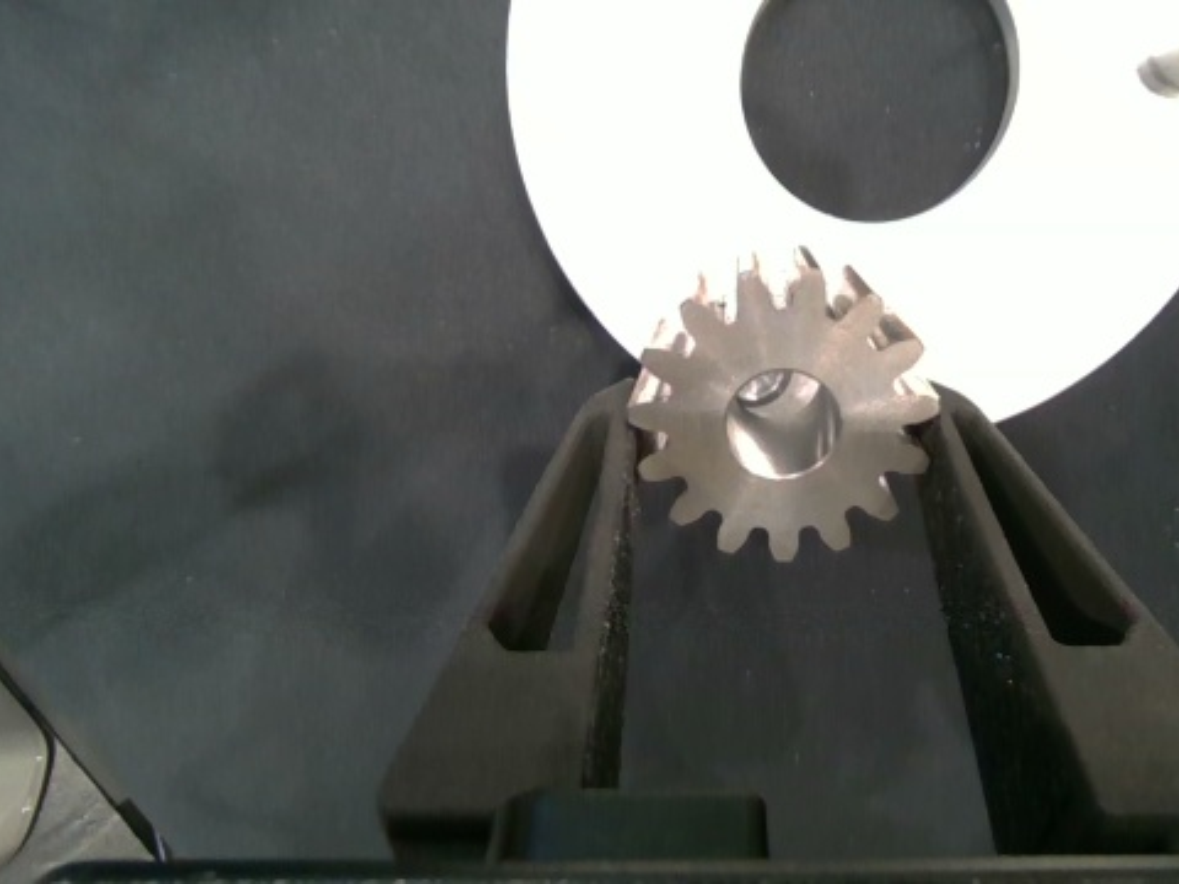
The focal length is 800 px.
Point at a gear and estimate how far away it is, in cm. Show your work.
Pixel: (789, 428)
Edges: (717, 512), (865, 285)
Apparent span = √((865 − 717)² + (512 − 285)²) = 271 px
Actual span ≈ 3.6 cm
Distance from the camera = focal length × actual span ÷ apparent span = 800 × 3.6 ÷ 271 = 10.6 cm
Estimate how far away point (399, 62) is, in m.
0.156
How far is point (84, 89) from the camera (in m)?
0.163
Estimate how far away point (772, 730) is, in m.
0.186
